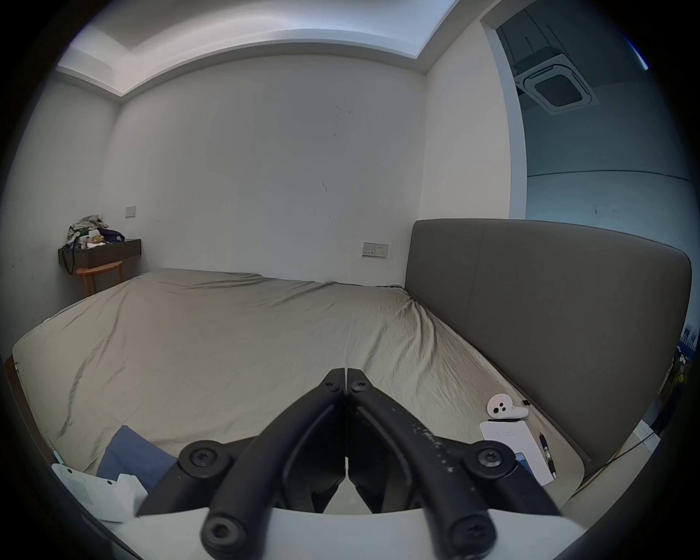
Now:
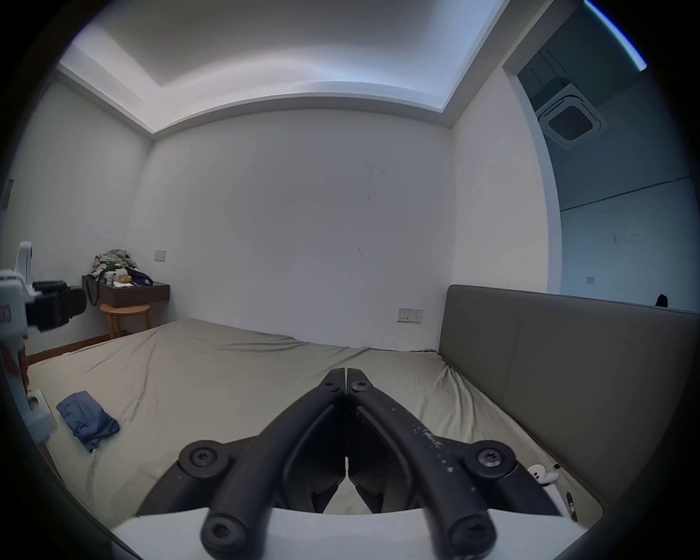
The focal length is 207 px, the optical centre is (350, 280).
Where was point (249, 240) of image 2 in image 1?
[215, 182]
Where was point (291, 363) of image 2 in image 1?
[255, 295]
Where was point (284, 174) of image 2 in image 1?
[250, 116]
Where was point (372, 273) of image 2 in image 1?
[336, 208]
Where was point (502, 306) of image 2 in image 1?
[463, 234]
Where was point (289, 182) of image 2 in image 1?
[255, 124]
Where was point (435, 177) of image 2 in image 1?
[405, 118]
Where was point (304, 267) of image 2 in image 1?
[269, 203]
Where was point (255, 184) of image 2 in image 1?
[222, 128]
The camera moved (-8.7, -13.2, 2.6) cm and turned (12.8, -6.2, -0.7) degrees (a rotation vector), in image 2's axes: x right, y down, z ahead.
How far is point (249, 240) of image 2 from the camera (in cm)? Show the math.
Same point in image 1: (215, 182)
Lens distortion: too large to triangulate
Depth ≈ 137.6 cm
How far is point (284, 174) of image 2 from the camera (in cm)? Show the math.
Same point in image 1: (250, 116)
Lens distortion: too large to triangulate
Depth ≈ 136.5 cm
